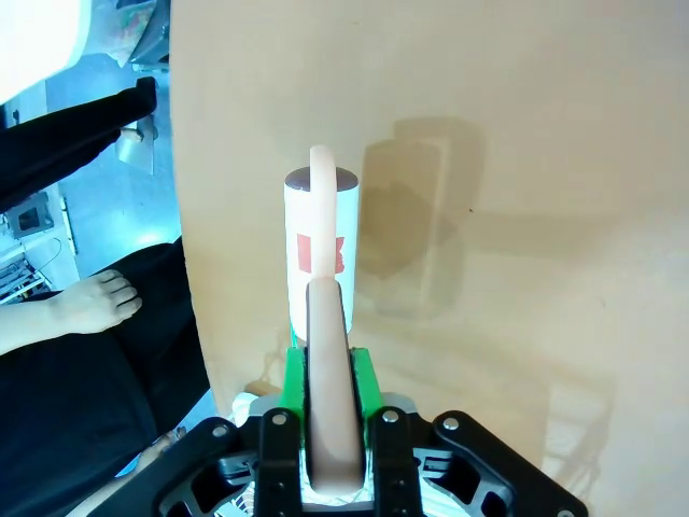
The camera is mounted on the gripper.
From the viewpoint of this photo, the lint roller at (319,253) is 17 centimetres away.
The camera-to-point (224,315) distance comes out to 38 centimetres.
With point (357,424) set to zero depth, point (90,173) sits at 171 centimetres.
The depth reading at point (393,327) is 29 centimetres.
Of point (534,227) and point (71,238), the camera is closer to point (534,227).
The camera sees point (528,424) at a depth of 26 centimetres.
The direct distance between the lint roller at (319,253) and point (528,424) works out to 22 centimetres.
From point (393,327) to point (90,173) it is 219 centimetres.
